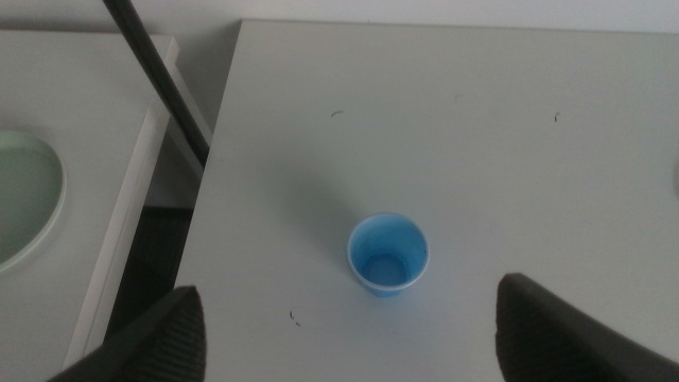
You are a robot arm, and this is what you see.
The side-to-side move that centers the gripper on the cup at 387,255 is 4.5 cm right.
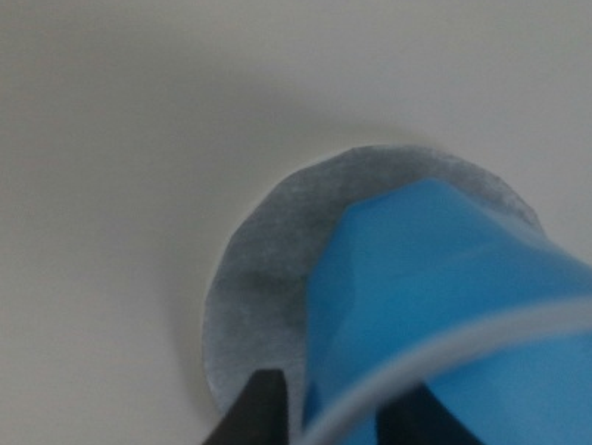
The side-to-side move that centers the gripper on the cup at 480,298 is 3.5 cm right.
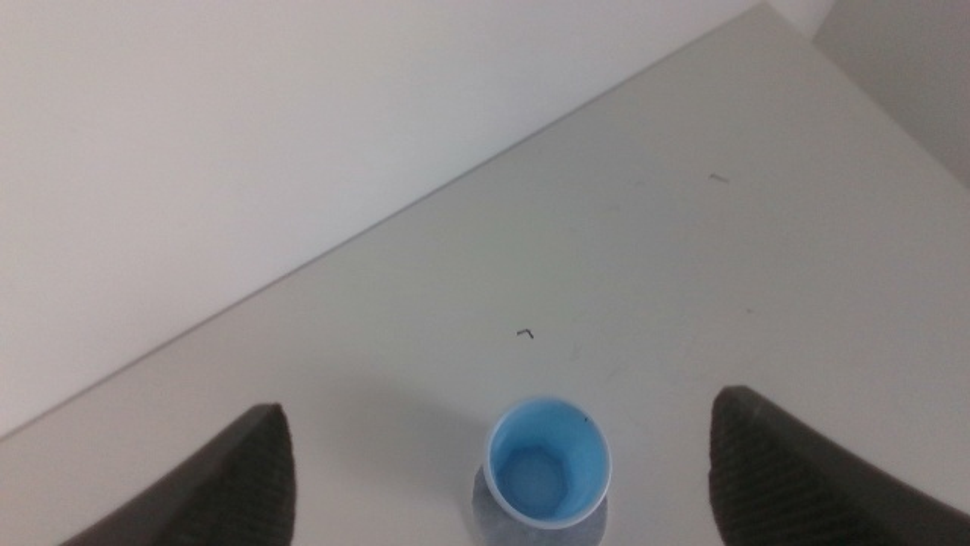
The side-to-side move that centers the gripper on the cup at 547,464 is 3.8 cm right.
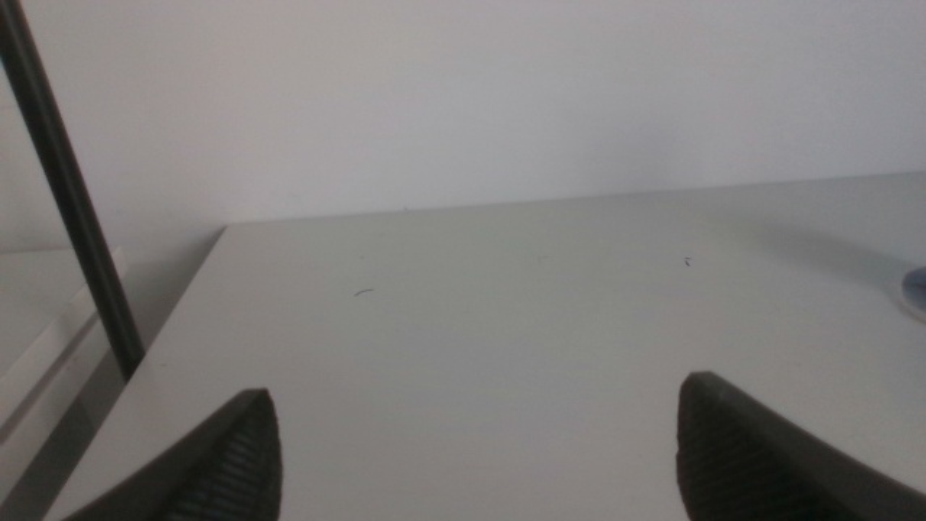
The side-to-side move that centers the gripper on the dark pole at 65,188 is 24.7 cm left.
